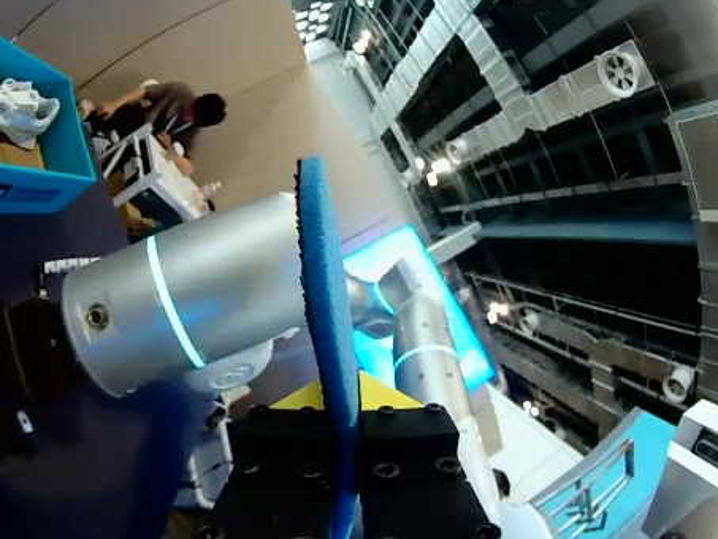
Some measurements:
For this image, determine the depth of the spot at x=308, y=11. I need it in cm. 596.7 centimeters
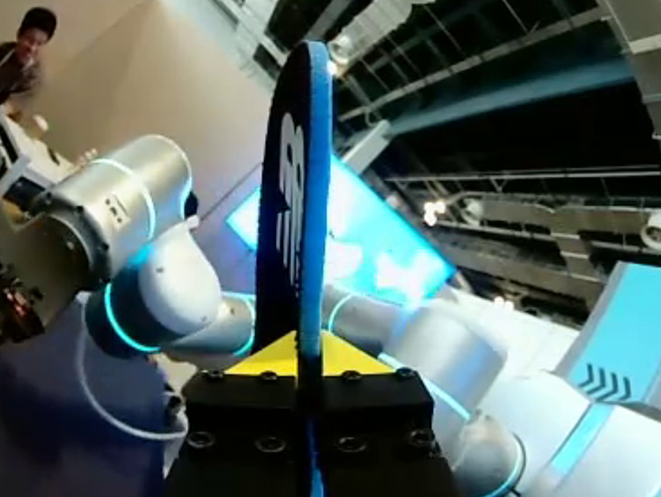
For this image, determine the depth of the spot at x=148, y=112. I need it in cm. 199.9 centimeters
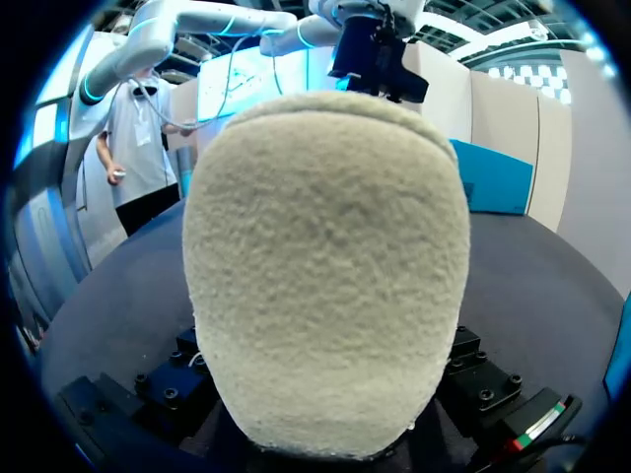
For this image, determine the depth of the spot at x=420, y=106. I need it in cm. 127.7 centimeters
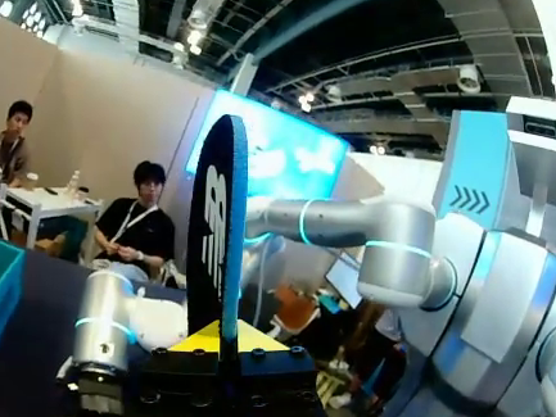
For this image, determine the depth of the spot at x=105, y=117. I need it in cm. 176.3 centimeters
